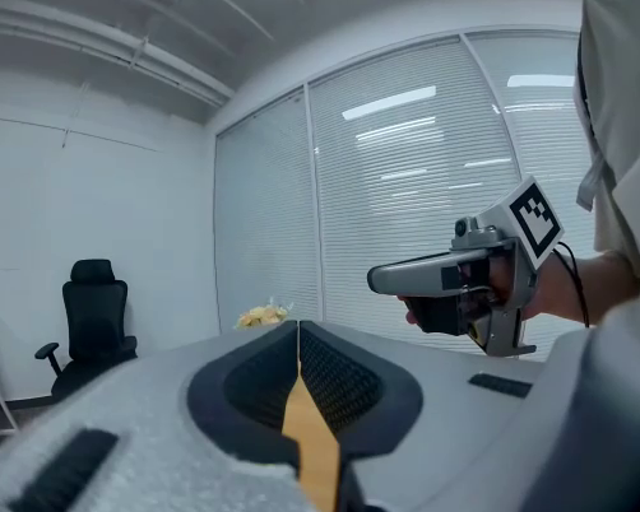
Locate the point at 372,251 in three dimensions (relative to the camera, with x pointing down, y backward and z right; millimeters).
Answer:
(-21, -1038, 286)

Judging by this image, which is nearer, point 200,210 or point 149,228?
point 149,228

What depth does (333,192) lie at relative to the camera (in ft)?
3.633

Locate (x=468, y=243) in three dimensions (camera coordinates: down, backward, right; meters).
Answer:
(-0.008, -0.184, 0.159)

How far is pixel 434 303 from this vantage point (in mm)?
205

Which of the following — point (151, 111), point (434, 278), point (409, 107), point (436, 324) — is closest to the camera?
point (434, 278)

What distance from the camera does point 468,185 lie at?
794 mm

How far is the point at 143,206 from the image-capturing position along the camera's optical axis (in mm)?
1248

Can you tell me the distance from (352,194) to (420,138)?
1.582ft

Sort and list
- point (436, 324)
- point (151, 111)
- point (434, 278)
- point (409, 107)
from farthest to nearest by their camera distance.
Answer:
point (151, 111) → point (409, 107) → point (436, 324) → point (434, 278)

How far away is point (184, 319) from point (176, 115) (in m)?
2.163

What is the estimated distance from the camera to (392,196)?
3.165ft

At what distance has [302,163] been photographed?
1.177m

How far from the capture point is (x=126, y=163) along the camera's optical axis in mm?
1061

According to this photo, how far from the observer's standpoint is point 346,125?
3.346 ft

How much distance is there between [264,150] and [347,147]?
685 millimetres

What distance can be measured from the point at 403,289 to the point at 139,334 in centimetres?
203.7

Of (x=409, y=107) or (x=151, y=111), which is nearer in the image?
(x=409, y=107)

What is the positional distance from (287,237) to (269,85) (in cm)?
136.9

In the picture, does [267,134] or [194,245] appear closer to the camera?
[267,134]

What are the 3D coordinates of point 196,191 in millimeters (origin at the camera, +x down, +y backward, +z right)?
(-656, -1700, -1292)

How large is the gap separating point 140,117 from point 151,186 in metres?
0.732

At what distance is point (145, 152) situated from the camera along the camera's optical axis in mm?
1193
